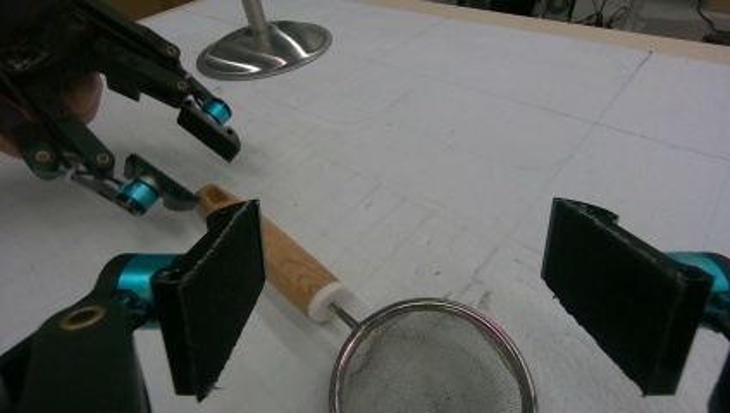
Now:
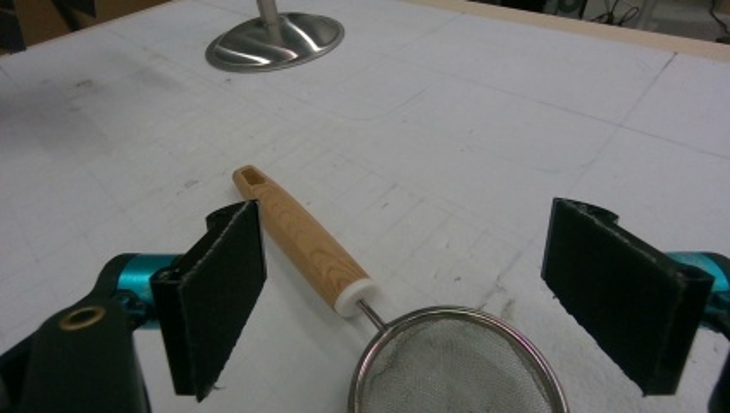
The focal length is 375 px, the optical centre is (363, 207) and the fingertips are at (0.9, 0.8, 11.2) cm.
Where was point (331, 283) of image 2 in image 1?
[302, 289]
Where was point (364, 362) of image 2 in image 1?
[341, 358]
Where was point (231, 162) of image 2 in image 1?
[221, 168]
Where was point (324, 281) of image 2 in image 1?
[295, 288]
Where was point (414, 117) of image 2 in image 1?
[398, 120]
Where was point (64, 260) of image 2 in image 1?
[60, 265]
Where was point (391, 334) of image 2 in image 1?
[366, 331]
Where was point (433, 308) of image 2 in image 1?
[406, 302]
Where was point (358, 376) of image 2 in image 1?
[337, 372]
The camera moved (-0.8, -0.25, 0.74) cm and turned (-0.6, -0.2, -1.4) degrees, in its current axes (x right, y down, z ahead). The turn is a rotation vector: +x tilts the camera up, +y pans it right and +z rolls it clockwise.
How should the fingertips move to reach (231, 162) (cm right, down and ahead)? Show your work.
In image 1: (221, 168)
Lens distortion: small
Corrected for the turn = (221, 168) rotated by (0.6, 0.2, 1.4) degrees = (223, 161)
Shift in x = 223 - 231 = -8 px, too small to triangulate
Depth: about 25.2 cm
Right of the camera = (x - centre x) * depth / focal length = (231 - 363) * 25.2 / 375 = -8.9 cm
Down from the camera = (y - centre y) * depth / focal length = (162 - 207) * 25.2 / 375 = -3.0 cm
Offset = (right, down, depth) - fingertips = (-8.9, -3.0, 25.2) - (0.9, 0.8, 11.2) = (-9.8, -3.8, 14.0) cm
Between the fingers? no
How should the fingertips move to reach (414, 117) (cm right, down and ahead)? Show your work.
In image 1: (398, 120)
Lens distortion: small
Corrected for the turn = (398, 120) rotated by (0.6, 0.2, 1.4) degrees = (402, 117)
Shift in x = 402 - 414 = -12 px
Pixels from centre = 402 - 363 = 39 px
Depth = (focal length * move right - pixels from centre * move ahead) / shift = (375 * (-0.8) - 39 * 0.74) / (-12) = (-300 - 28.86) / (-12) = -328.86 / (-12) = 27.4 cm
Right of the camera = (x - centre x) * depth / focal length = (414 - 363) * 27.4 / 375 = 3.7 cm
Down from the camera = (y - centre y) * depth / focal length = (117 - 207) * 27.4 / 375 = -6.6 cm
Offset = (right, down, depth) - fingertips = (3.7, -6.6, 27.4) - (0.9, 0.8, 11.2) = (2.8, -7.4, 16.2) cm
Between the fingers? no
